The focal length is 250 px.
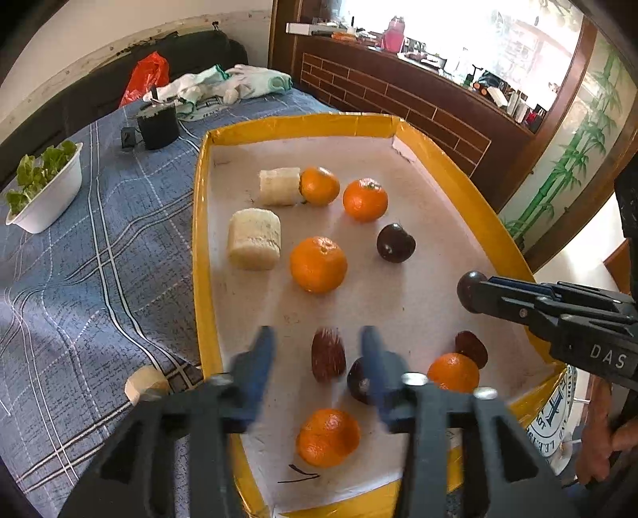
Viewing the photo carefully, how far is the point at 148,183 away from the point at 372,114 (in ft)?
0.873

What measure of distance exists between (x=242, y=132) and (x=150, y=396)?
236 mm

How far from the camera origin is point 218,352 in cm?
12.5

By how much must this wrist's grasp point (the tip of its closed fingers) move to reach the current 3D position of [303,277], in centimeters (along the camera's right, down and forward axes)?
(-0.9, -2.9, 1.8)

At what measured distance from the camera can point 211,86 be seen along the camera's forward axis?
32.3 centimetres

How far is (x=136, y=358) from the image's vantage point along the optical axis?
12.8cm

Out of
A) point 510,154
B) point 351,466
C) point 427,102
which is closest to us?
point 351,466

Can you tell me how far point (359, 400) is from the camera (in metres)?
0.126

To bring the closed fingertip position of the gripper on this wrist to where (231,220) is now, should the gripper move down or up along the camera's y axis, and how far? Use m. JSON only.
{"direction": "up", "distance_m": 0.066}

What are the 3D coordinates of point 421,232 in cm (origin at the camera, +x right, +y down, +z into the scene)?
(9.3, -3.2, 20.4)

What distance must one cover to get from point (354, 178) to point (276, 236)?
119 millimetres

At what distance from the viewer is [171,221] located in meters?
0.190

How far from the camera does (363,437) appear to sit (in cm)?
12.0

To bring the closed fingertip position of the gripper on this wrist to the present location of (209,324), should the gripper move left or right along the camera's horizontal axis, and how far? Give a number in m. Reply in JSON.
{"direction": "left", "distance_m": 0.059}

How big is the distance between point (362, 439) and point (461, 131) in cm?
83.4

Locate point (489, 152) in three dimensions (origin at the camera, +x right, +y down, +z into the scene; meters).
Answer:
(0.536, -0.360, 0.564)

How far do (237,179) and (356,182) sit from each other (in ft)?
0.372

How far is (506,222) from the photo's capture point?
739 millimetres

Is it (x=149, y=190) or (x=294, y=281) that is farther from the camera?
(x=149, y=190)

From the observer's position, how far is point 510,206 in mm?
689

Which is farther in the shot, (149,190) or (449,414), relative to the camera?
(149,190)

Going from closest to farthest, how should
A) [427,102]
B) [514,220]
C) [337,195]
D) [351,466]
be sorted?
[351,466]
[337,195]
[427,102]
[514,220]

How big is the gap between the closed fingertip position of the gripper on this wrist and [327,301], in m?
0.036

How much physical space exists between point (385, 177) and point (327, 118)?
91 millimetres

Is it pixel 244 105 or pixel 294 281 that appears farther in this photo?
pixel 244 105

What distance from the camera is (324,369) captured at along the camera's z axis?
12.4 cm

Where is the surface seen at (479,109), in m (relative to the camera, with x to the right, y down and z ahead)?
(0.482, -0.474, 0.496)
